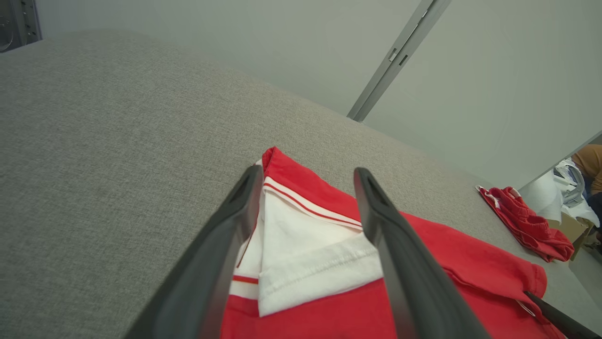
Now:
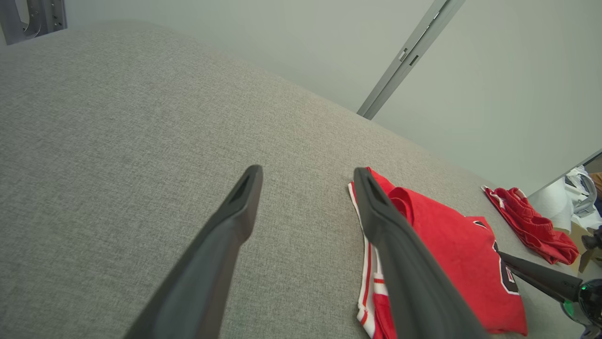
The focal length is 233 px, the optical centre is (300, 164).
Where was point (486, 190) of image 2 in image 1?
[481, 190]
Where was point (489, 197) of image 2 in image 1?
[484, 197]
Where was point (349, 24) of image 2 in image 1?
[337, 25]
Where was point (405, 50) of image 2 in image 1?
[394, 50]
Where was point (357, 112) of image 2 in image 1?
[348, 115]
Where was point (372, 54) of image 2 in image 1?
[361, 55]
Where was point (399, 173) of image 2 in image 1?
[394, 181]
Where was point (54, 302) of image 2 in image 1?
out of view
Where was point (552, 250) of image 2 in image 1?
[548, 249]
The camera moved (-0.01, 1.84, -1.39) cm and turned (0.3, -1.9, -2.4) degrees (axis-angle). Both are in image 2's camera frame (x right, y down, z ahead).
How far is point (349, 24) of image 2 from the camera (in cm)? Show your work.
Same point in image 1: (337, 25)
Lens distortion: small
Corrected for the turn = (337, 25) rotated by (-0.3, 1.9, 2.4) degrees = (351, 28)
Disparity in y = 28 - 24 = 4 px, too small to triangulate
Estimated depth ≈ 60.4 cm
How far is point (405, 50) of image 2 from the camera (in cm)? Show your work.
Same point in image 1: (394, 50)
Lens distortion: small
Corrected for the turn = (394, 50) rotated by (-0.3, 1.9, 2.4) degrees = (408, 54)
Disparity in y = 54 - 50 = 4 px, too small to triangulate
Estimated depth ≈ 66.2 cm
